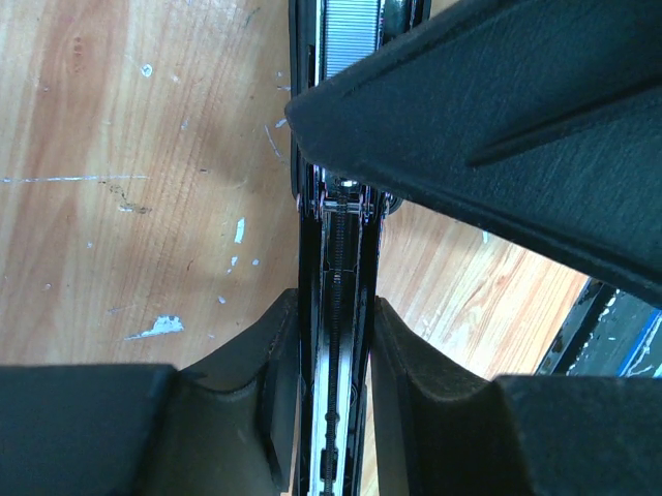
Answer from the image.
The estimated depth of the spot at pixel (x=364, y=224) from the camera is 11 centimetres.
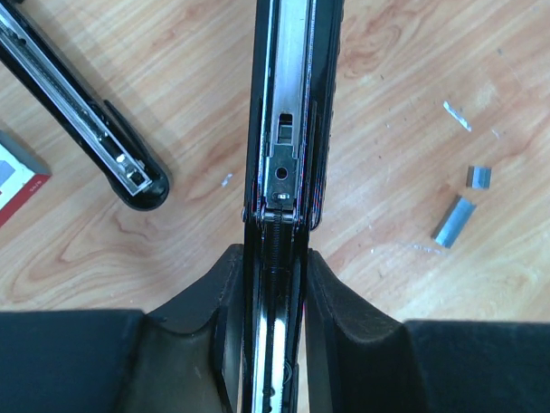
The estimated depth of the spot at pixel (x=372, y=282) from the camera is 24 centimetres.
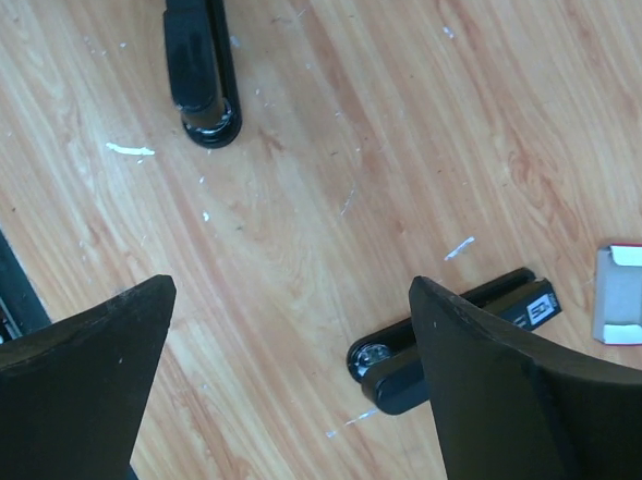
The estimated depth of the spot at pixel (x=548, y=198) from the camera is 32 centimetres.
